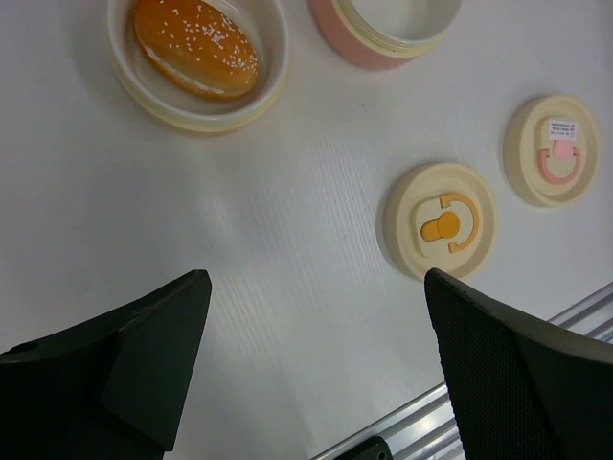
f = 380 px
Operator: Tell me: the surface at 11,343 or the surface at 546,293, which is nearer the camera?
Robot: the surface at 11,343
Operator: How much distance separates the camera from the surface at 446,107 in cm?
Robot: 35.3 centimetres
Operator: Which is at less depth: the surface at 578,142 or the surface at 138,69?
Robot: the surface at 138,69
Operator: What's the distance to the surface at 451,425 from the camera position in cm?
Robot: 38.3 centimetres
Operator: depth of the surface at 559,287
In cm, please.
Robot: 42.0 centimetres
Operator: how far between the surface at 451,425 and the surface at 138,69
In cm, please.
Robot: 42.7 centimetres
